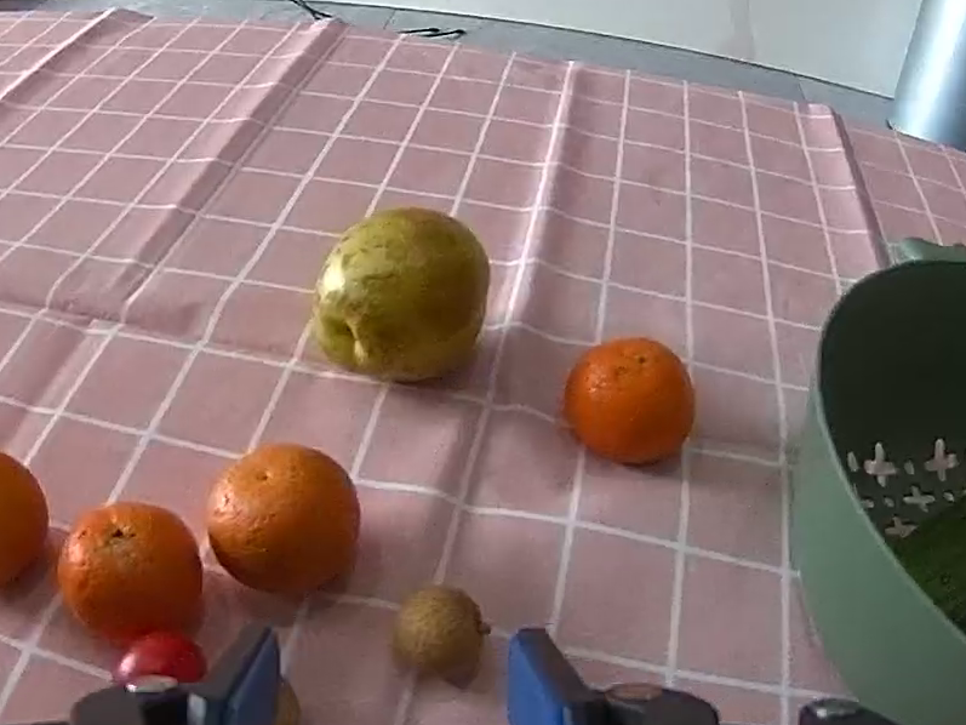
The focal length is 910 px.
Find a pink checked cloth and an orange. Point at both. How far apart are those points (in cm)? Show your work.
Pink checked cloth: pixel (43, 237), depth: about 41.4 cm
Orange: pixel (285, 515), depth: about 26.0 cm
Difference across the image: about 18.4 cm
Depth difference = 41.4 - 26.0 = 15.4 cm
Straight-line distance = sqrt(difference across the image^2 + depth difference^2) = sqrt(18.4^2 + 15.4^2) = 24.0 cm
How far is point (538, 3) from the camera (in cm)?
159.6
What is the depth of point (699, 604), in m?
0.284
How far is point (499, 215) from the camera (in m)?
0.434
